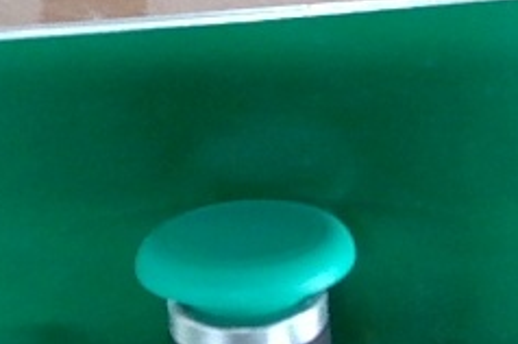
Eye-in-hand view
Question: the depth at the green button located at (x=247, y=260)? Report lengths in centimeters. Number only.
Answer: 14.6

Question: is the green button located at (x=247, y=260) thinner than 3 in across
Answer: Yes.

